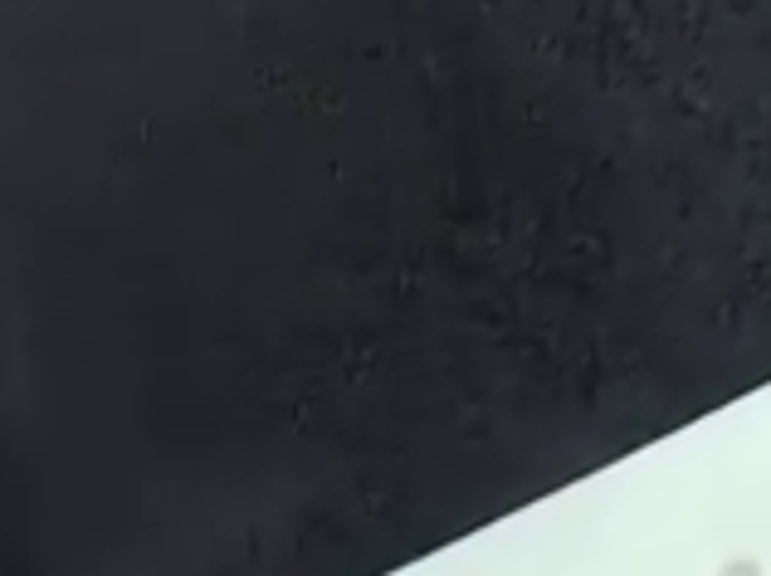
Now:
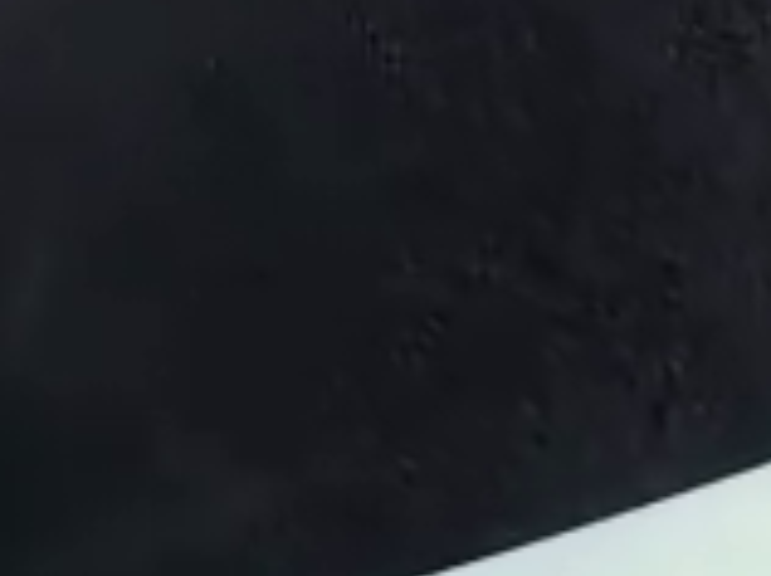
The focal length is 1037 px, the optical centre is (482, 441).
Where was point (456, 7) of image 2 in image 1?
[357, 40]
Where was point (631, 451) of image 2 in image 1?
[566, 429]
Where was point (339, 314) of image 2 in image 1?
[284, 340]
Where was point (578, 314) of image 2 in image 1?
[501, 309]
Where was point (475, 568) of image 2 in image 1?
[433, 557]
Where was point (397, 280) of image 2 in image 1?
[333, 301]
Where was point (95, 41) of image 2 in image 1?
[37, 120]
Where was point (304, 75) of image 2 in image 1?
[228, 124]
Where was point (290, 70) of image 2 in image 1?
[214, 122]
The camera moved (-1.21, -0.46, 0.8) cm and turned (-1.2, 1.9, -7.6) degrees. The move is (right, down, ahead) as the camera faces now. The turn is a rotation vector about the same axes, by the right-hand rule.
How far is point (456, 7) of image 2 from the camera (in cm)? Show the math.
Match in image 1: (357, 40)
Lens distortion: too large to triangulate
Estimated depth: about 14.2 cm
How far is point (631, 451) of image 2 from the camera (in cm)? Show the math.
Match in image 1: (566, 429)
Lens distortion: small
Corrected for the turn = (566, 429) rotated by (1.2, -1.9, 7.6) degrees = (534, 416)
Shift in x = 534 - 631 = -97 px
Pixels from centre = 534 - 482 = 52 px
Depth = (focal length * move right - pixels from centre * move ahead) / shift = (1037 * (-1.21) - 52 * 0.8) / (-97) = (-1254.77 - 41.6) / (-97) = -1296.37 / (-97) = 13.4 cm
